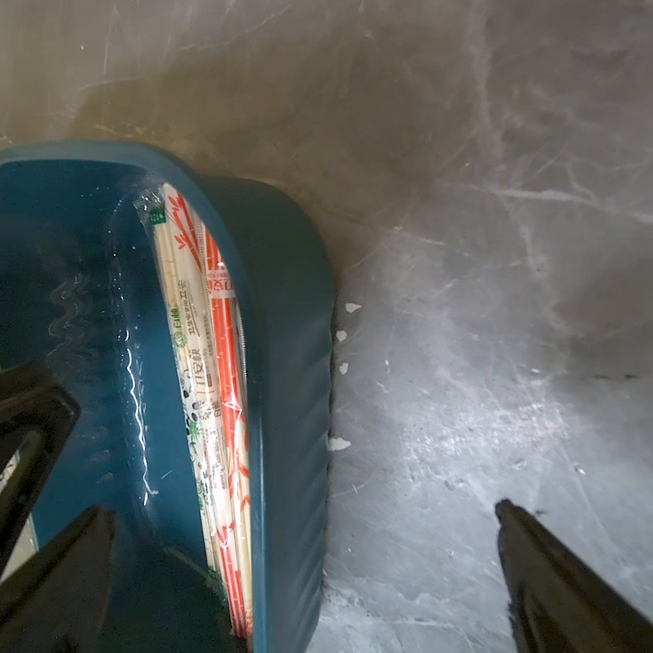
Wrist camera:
With respect to the gripper tips, the lateral displacement of the dark teal plastic tray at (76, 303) is one hundred seventeen millimetres left.
The photo places the dark teal plastic tray at a depth of two hundred sixteen millimetres.
